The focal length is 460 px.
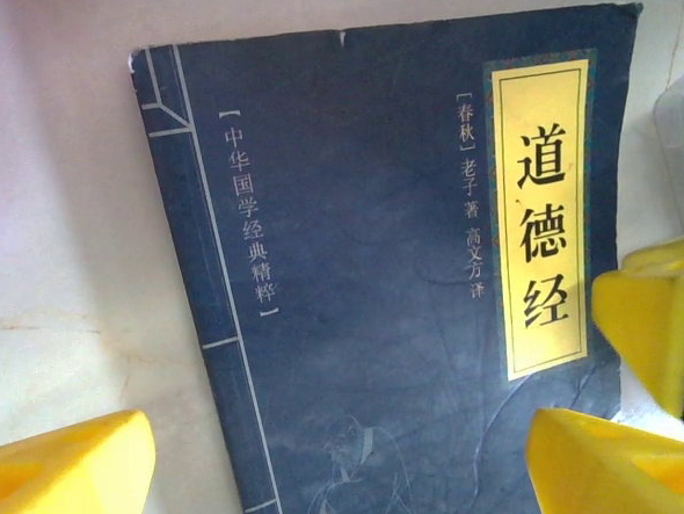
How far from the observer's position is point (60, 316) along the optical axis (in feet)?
0.327

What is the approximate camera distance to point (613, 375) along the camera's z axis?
0.579ft

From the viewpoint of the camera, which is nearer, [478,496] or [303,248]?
[303,248]

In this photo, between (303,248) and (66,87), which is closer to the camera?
(66,87)

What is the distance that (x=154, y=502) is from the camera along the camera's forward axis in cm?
11.7

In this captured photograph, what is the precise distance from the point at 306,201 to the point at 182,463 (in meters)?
0.076

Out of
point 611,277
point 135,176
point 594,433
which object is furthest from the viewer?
point 611,277

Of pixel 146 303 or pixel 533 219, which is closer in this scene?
pixel 146 303

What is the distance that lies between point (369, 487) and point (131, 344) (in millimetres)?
86

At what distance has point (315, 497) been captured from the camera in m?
0.136

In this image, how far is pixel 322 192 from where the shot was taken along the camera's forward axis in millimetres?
119

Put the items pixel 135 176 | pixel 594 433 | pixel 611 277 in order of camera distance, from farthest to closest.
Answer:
1. pixel 611 277
2. pixel 135 176
3. pixel 594 433

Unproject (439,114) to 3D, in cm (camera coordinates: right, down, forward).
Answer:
(2.7, -3.9, 12.6)

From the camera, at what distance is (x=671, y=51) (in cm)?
16.3

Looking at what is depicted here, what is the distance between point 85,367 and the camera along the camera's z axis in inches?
4.09

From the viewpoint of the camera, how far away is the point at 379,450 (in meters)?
0.140

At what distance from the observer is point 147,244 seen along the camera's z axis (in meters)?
0.104

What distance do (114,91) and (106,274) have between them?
0.131ft

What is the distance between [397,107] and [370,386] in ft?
0.261

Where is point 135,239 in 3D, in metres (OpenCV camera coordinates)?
(-0.047, -0.004, 0.103)

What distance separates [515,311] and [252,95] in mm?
104

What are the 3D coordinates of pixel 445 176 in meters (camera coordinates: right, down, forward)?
(0.030, -0.023, 0.131)

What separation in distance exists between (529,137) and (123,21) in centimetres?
11.1
